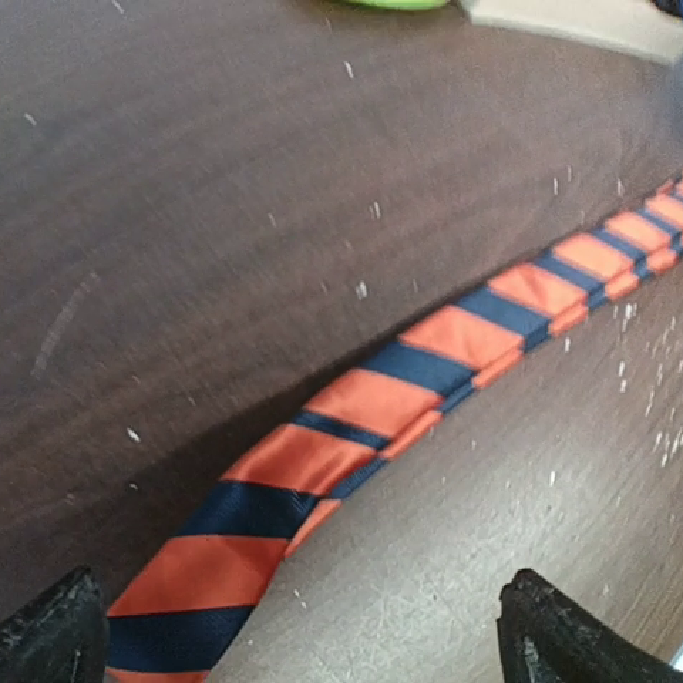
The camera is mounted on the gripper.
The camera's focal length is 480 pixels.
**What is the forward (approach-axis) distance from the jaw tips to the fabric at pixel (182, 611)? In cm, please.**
4.2 centimeters

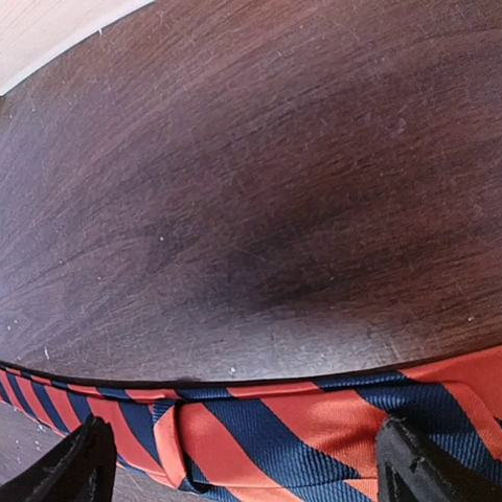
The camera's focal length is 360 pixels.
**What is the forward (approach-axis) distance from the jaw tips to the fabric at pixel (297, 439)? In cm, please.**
0.7 centimeters

